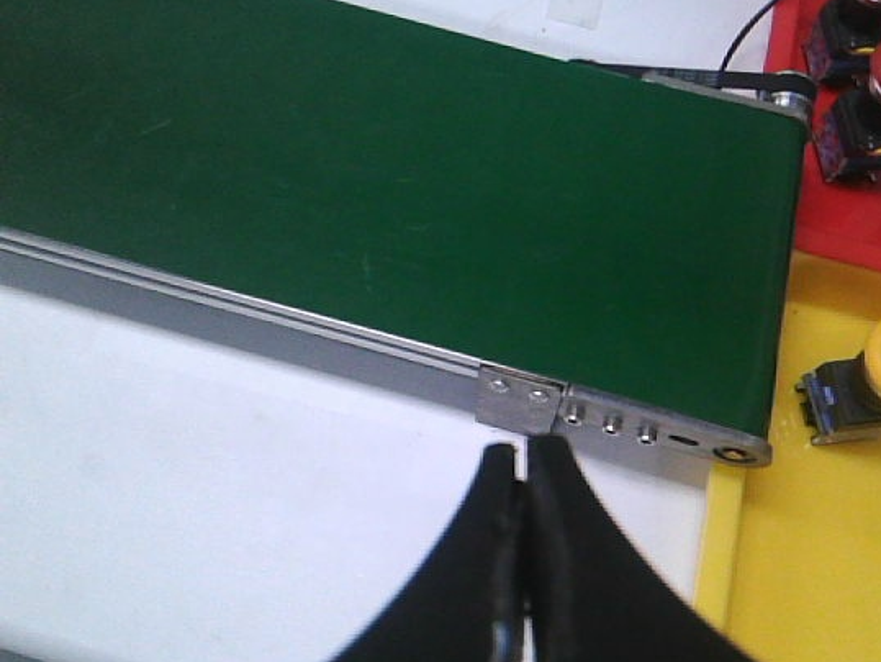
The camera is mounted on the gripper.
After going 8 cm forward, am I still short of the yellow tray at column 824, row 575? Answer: Yes.
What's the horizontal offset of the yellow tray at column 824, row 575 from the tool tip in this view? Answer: 12.5 cm to the right.
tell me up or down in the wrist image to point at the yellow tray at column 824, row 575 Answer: Down.
